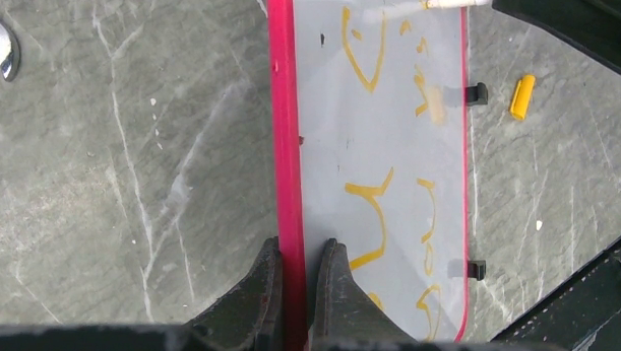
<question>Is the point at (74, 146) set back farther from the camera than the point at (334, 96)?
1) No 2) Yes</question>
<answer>2</answer>
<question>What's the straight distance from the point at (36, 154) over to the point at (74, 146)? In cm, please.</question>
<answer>2.2 cm</answer>
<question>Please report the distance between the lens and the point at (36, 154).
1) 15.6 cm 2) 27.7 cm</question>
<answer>2</answer>
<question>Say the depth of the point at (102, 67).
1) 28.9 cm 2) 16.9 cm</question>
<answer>1</answer>
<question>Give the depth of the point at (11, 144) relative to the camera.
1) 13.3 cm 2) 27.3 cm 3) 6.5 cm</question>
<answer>2</answer>
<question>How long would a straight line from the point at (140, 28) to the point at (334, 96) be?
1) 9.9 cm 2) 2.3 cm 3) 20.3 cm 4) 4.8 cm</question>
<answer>3</answer>
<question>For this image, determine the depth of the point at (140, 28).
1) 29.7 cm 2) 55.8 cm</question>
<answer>1</answer>
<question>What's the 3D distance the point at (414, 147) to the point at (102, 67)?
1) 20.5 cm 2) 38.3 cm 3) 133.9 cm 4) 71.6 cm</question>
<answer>1</answer>
